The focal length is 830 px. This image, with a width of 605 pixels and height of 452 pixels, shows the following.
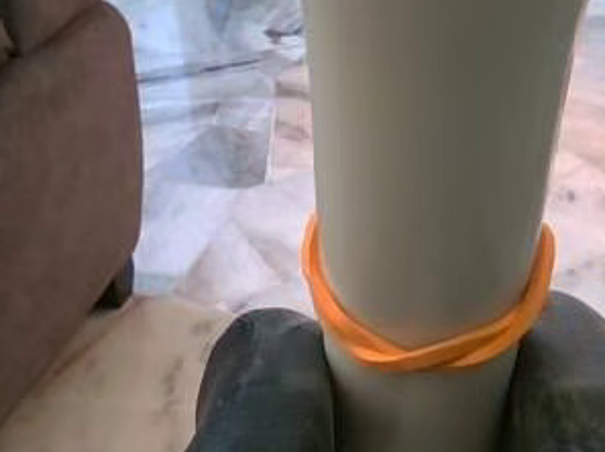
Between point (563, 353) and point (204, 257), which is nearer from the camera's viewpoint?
point (563, 353)

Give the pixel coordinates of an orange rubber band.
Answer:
(412, 357)

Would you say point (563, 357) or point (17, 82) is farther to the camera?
point (17, 82)

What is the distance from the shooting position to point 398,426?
0.083 meters

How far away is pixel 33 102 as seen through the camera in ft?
3.105

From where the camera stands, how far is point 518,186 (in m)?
0.066

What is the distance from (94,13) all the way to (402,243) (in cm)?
106.0

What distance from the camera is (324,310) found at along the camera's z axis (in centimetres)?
8.1

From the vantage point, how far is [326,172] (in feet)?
0.236

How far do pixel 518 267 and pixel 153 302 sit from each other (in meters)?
1.272

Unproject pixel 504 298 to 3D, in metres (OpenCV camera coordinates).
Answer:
(0.017, 0.006, 0.070)

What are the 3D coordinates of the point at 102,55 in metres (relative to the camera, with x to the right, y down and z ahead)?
(-0.244, -0.207, 1.058)

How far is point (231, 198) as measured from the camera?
1.554 m

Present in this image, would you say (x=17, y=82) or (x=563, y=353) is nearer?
(x=563, y=353)

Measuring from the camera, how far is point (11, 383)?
980 millimetres

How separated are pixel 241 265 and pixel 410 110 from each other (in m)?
1.322

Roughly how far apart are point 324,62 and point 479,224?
1.8cm

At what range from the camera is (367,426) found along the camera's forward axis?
0.085 metres
